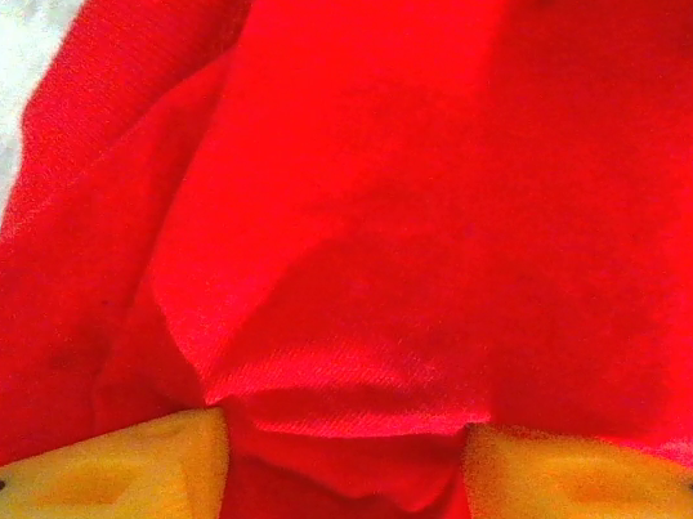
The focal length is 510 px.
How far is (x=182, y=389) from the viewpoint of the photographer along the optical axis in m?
0.08

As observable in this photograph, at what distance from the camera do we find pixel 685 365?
7.6cm

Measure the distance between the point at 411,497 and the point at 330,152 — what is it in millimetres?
59

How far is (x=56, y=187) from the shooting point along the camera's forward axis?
7.8 centimetres

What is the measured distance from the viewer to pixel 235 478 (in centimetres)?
8.7

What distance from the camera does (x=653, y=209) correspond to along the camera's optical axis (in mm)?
72

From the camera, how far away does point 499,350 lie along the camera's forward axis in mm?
78

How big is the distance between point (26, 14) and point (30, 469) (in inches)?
2.55

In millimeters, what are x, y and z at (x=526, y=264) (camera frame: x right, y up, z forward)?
(27, -1, 76)

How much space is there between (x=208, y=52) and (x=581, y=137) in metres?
0.06

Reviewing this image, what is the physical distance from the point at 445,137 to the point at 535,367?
0.124ft

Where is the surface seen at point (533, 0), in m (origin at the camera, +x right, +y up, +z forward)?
(0.025, 0.035, 0.067)

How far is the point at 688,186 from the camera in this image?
7.1 cm

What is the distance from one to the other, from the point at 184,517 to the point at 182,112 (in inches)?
2.32

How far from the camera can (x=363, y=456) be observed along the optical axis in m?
0.09

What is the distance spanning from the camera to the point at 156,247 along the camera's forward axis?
0.248ft

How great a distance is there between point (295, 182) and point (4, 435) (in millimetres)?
66

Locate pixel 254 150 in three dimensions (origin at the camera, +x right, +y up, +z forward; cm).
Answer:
(-1.3, 1.6, 7.2)
